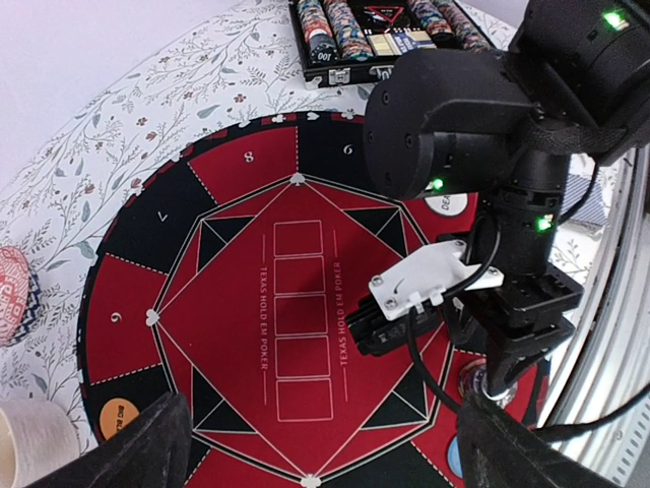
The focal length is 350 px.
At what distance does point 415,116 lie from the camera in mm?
128

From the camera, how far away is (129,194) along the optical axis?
0.361 m

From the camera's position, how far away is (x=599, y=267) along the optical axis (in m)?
0.305

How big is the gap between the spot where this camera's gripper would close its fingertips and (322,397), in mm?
190

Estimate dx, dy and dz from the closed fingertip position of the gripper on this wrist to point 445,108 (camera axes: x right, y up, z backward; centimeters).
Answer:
(4.6, 10.1, -2.3)

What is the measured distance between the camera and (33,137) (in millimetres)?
390

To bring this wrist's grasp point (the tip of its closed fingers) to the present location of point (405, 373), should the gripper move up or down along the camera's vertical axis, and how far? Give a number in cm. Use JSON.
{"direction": "down", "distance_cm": 6.1}

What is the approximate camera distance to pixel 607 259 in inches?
12.15

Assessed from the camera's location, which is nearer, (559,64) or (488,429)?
(488,429)

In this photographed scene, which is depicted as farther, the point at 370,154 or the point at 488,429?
the point at 370,154

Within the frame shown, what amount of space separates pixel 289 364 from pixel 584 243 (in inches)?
13.61

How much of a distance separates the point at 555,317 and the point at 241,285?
0.838ft

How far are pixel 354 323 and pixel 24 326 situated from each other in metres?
0.326

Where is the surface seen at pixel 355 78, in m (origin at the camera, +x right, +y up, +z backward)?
(0.044, 0.208, -0.412)

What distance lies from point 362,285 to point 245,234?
12.3cm

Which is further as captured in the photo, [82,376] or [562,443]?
[82,376]

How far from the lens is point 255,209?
13.51 inches

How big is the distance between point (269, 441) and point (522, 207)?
0.254 m

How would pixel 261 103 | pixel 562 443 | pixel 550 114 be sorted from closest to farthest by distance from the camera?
pixel 550 114, pixel 562 443, pixel 261 103

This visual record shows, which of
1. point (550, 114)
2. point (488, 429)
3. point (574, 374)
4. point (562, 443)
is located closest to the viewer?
point (488, 429)

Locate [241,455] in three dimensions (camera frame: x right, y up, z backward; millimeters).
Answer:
(-68, -180, -246)

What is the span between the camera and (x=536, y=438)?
61 millimetres

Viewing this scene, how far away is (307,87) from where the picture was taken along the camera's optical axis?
0.417m

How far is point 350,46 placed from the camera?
39.9 centimetres

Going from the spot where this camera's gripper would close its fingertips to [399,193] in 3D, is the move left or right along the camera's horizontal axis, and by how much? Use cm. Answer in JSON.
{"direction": "right", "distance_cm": 3.5}

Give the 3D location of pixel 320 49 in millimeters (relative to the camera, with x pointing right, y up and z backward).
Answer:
(-2, 248, -405)

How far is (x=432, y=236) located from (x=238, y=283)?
19.0 cm
